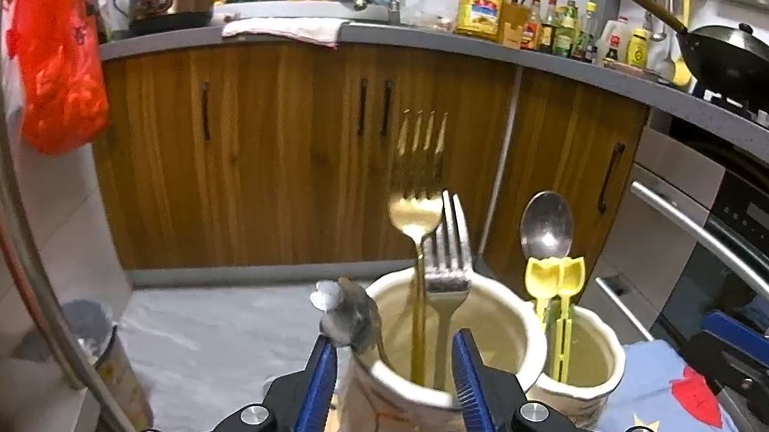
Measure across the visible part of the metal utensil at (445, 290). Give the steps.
True size: about 2.2 cm
Edges: (426, 291), (469, 290)
Size in pixels = sqrt((469 - 426)^2 + (291 - 290)^2) = 43 px
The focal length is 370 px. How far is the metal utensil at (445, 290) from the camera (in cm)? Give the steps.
Depth = focal length * true size / size in pixels = 370 * 2.2 / 43 = 18.9 cm
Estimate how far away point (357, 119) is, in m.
0.92
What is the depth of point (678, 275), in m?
0.50
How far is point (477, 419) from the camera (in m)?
0.08
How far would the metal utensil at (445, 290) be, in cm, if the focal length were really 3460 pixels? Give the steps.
Depth = focal length * true size / size in pixels = 3460 * 2.2 / 43 = 177.0 cm
